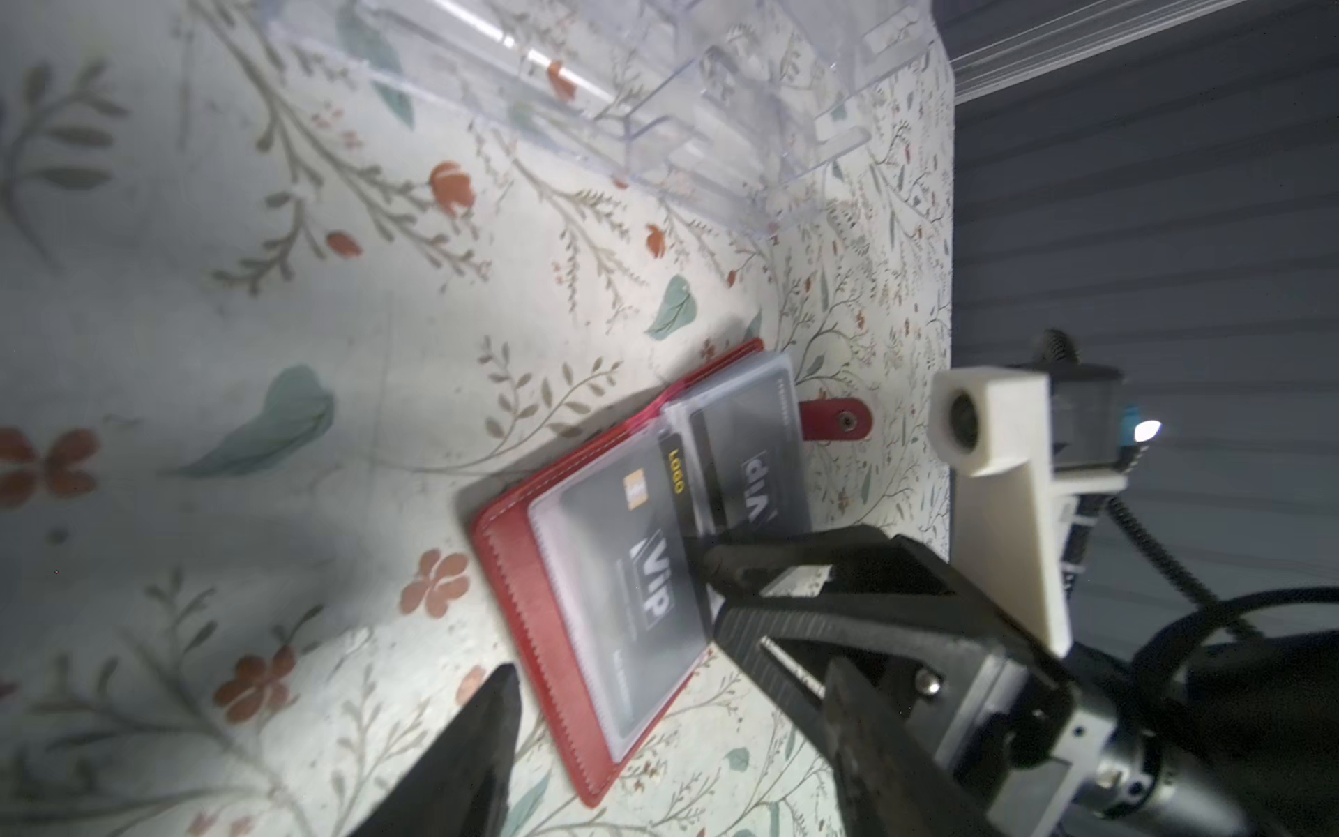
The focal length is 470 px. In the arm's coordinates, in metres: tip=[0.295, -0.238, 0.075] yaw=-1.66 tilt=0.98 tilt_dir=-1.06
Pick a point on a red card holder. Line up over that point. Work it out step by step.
Red card holder: at (499, 533)
Spot straight below the gripper: (522, 619)
Gap right in the picture ≈ -0.006 m
Gap up in the picture ≈ 0.024 m
Picture right, in the arm's axes = (cos(yaw), sin(yaw)) = (cos(-1.66), sin(-1.66)) = (-0.089, -0.996)
Picture up, in the arm's axes = (-sin(yaw), cos(yaw)) = (0.996, -0.089)
Move = gap right × picture right + gap up × picture up = -0.006 × (-0.089, -0.996) + 0.024 × (0.996, -0.089) = (0.024, 0.004) m
Target = tip + move = (0.295, -0.238) + (0.024, 0.004) = (0.319, -0.234) m
Length of the move = √(0.024² + 0.004²) = 0.024 m
Lined up before the move (within 0.02 m)? 0.024 ≥ 0.02, so no
